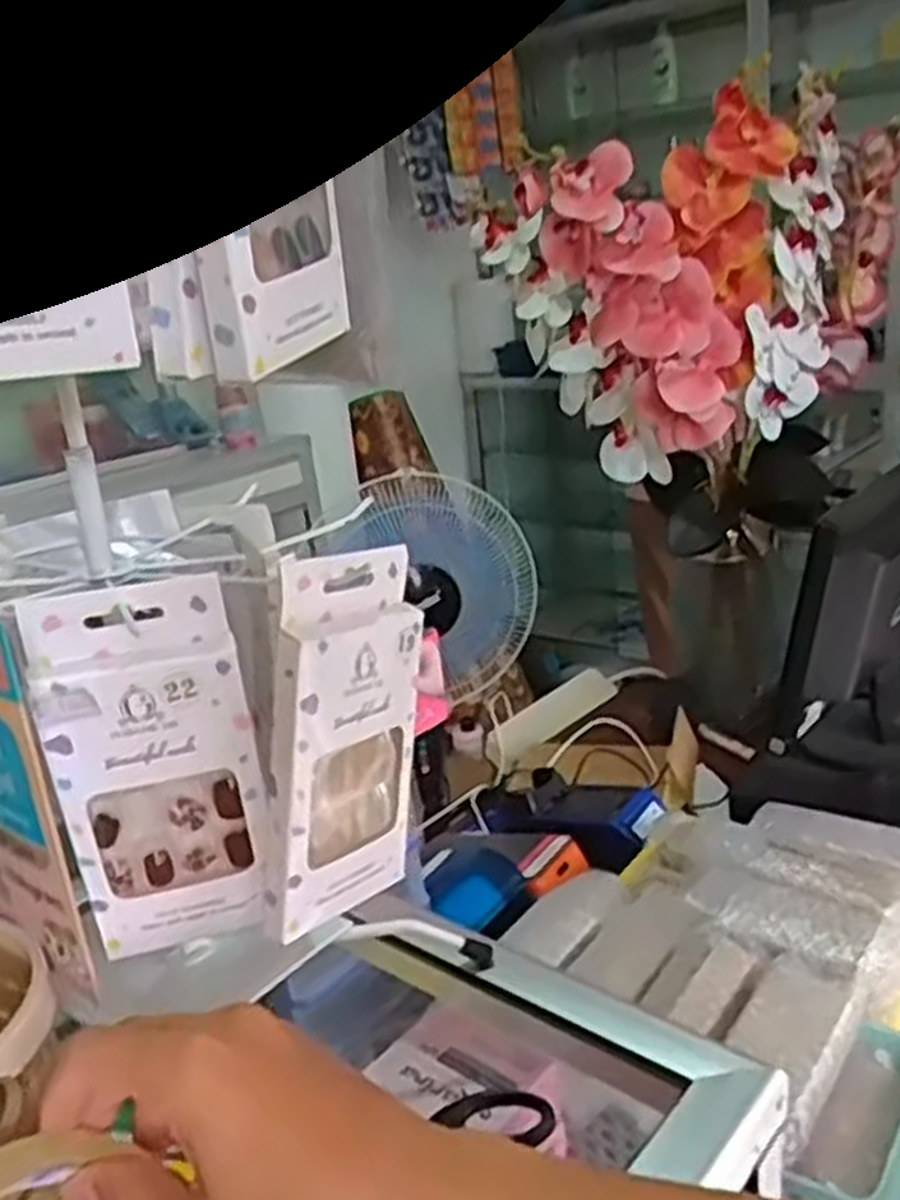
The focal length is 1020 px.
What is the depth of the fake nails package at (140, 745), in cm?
37.0
